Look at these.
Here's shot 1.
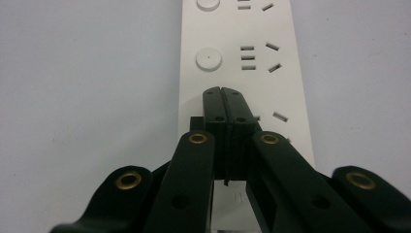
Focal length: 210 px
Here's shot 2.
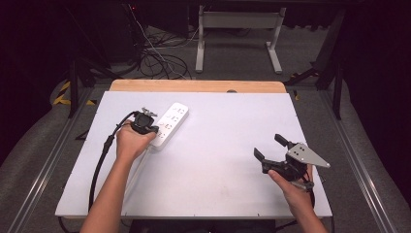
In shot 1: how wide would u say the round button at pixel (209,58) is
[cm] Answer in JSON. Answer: {"estimate_cm": 1.5}
